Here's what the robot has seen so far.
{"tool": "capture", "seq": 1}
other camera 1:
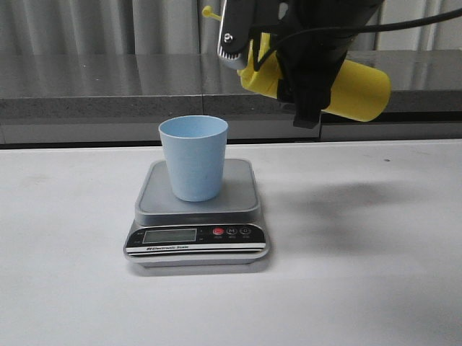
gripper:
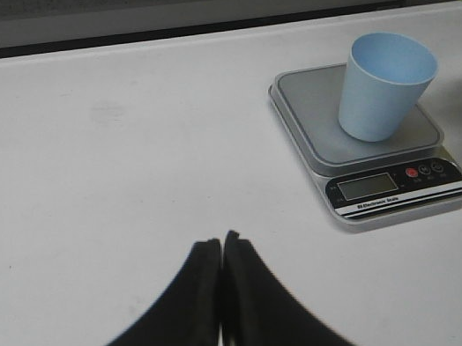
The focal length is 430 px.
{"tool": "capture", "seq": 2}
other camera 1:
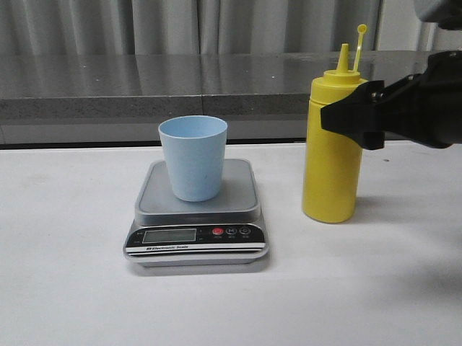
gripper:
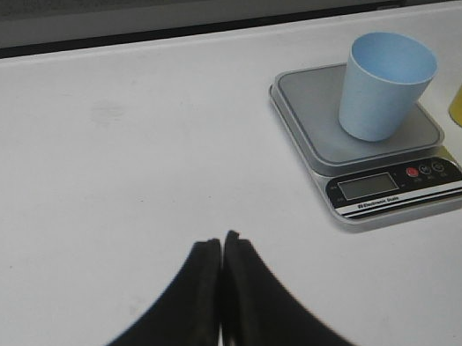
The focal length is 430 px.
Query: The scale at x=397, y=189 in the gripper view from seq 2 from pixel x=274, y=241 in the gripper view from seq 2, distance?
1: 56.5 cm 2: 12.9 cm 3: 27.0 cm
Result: 2
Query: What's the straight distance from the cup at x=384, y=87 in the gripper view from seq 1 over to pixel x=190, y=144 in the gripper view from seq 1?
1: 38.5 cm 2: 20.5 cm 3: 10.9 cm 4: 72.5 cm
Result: 2
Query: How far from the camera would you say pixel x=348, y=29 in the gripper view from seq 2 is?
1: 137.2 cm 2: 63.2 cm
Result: 2
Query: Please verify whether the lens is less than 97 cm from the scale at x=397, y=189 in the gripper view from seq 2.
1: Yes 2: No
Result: 1
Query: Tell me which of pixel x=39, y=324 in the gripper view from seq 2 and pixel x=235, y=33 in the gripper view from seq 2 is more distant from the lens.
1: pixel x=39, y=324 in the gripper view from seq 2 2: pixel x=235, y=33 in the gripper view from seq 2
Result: 2
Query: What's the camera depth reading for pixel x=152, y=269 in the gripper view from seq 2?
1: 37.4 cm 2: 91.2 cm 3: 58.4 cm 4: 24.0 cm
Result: 1
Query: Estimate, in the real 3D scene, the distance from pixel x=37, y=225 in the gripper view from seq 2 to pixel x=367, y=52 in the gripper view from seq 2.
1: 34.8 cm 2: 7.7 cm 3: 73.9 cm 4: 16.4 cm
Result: 1
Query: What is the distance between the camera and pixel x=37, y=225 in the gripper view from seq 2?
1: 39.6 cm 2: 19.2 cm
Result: 1
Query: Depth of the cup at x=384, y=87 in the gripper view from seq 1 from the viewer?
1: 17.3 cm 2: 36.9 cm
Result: 2
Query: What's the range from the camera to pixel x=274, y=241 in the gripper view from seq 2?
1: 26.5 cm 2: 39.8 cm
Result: 2
